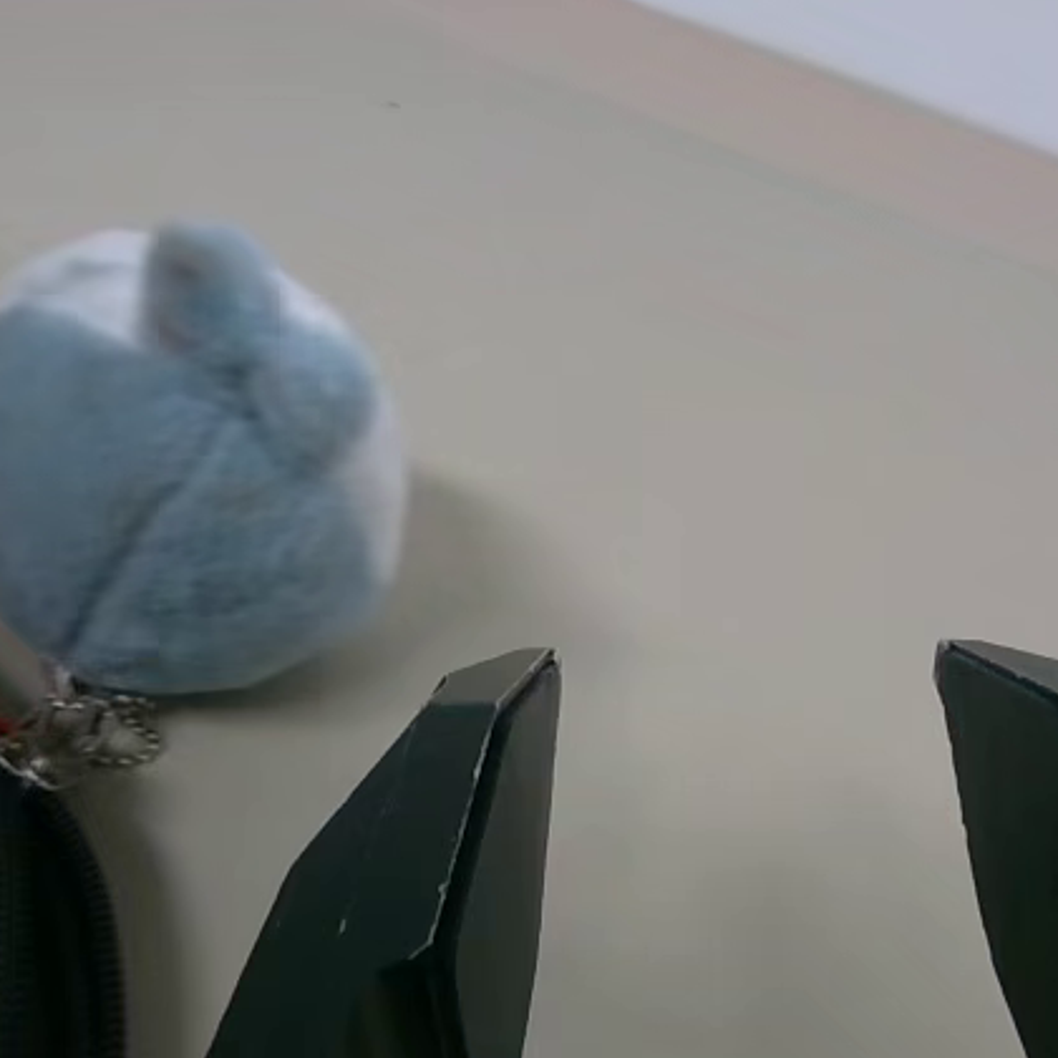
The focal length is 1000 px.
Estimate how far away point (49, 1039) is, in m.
0.13
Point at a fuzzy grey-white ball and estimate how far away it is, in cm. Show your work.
Position in the image: (180, 487)
Edges: (86, 240), (261, 678)
Size in the image = sqrt((261 - 86)^2 + (678 - 240)^2) = 472 px
Physical size ≈ 7.0 cm
Depth = focal length * physical size / size in the image = 1000 * 7.0 / 472 = 14.8 cm
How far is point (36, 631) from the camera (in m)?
0.15
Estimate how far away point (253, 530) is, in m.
0.14
